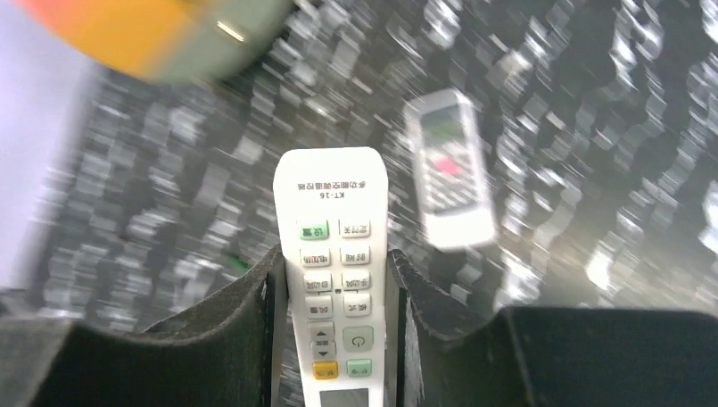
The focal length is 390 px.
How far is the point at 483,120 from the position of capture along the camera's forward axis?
34.1 centimetres

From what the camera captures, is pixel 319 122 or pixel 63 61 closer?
pixel 319 122

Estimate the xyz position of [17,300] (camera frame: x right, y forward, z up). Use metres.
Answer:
(-0.552, 0.616, -0.156)

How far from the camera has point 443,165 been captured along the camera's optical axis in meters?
0.33

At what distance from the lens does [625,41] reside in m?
0.30

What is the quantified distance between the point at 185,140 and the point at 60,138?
301 mm

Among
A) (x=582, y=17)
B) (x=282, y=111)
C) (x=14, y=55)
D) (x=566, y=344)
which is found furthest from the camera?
(x=14, y=55)

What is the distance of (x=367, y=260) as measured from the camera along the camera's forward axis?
13.2 cm

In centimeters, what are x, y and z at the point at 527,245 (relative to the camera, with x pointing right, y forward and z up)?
(13.5, 30.8, -3.3)

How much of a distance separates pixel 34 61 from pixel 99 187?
0.22 meters

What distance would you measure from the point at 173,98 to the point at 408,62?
0.34 metres

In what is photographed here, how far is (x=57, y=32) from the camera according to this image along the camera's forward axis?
0.34 meters

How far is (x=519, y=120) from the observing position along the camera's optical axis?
0.33 metres

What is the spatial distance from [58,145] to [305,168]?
0.71m

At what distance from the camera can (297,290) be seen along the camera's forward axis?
0.449ft

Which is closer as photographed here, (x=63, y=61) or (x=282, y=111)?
(x=282, y=111)

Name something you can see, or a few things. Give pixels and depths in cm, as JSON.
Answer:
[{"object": "held remote", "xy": [332, 197], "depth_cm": 12.1}]

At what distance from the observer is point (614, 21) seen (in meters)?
0.31
